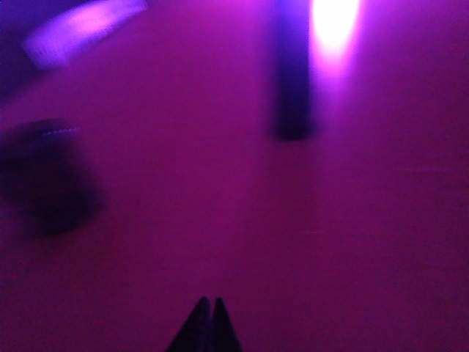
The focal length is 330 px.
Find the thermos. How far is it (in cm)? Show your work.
Position in the image: (293, 81)
Edges: (276, 70), (309, 70)
Size in pixels = 309 − 276 = 33 px
Actual size ≈ 3.8 cm
Depth = focal length × actual size / size in pixels = 330 × 3.8 / 33 = 38.0 cm
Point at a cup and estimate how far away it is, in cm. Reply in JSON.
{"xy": [44, 180], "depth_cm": 32.7}
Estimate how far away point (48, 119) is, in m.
0.61
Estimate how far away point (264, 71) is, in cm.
60.8
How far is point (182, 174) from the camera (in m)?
0.41
